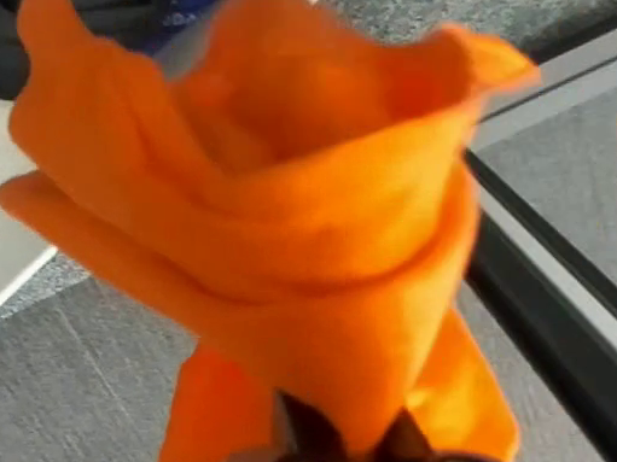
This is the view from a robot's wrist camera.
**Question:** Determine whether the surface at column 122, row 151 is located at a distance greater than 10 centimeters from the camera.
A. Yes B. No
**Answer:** A

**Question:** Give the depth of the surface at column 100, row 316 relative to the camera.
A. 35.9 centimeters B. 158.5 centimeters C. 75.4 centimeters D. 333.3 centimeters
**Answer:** B

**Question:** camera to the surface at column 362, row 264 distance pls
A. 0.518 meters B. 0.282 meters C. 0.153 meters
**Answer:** C

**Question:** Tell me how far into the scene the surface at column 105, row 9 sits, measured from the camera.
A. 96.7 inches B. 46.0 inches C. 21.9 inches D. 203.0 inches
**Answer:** C

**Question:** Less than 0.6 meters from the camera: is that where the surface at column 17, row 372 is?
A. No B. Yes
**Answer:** A

